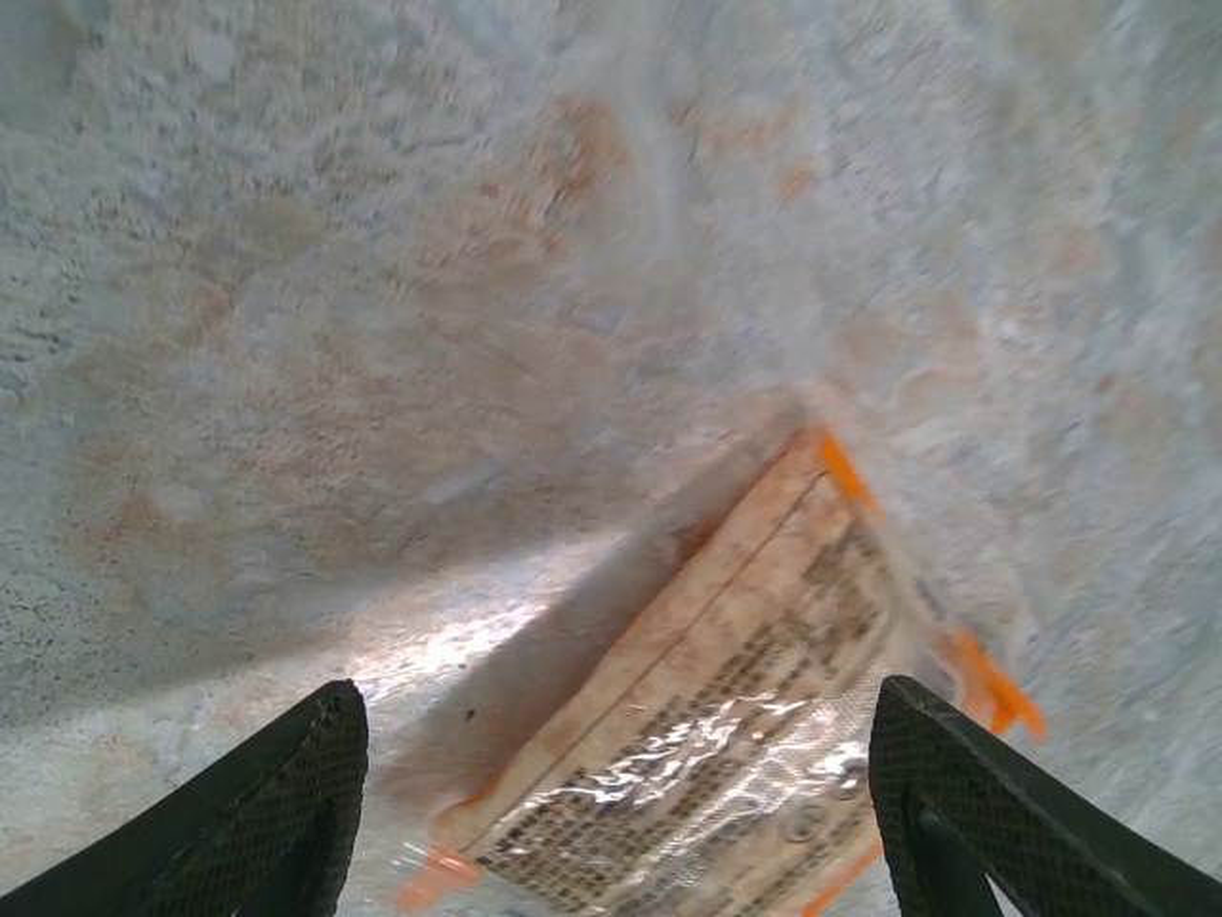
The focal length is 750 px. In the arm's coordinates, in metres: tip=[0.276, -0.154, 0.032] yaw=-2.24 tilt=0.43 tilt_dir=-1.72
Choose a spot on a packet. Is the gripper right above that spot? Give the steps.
Packet: pixel (694, 788)
Going straight down, the gripper lands at: (553, 622)
Error right in the image ≈ 0.015 m
Error up in the image ≈ -0.022 m
Image right, in the arm's axes = (cos(yaw), sin(yaw)) = (cos(-2.24), sin(-2.24)) = (-0.620, -0.784)
Image up, in the arm's axes = (-sin(yaw), cos(yaw)) = (0.784, -0.620)
Move = error right * image right + error up * image up = 0.015 * (-0.620, -0.784) + (-0.022) * (0.784, -0.620) = (-0.027, 0.002) m
New position = tip + move = (0.276, -0.154) + (-0.027, 0.002) = (0.249, -0.152) m
Distance to move = sqrt((-0.027)^2 + 0.002^2) = 0.027 m
Lined up (within 0.02 m)? 0.027 >= 0.02, so no
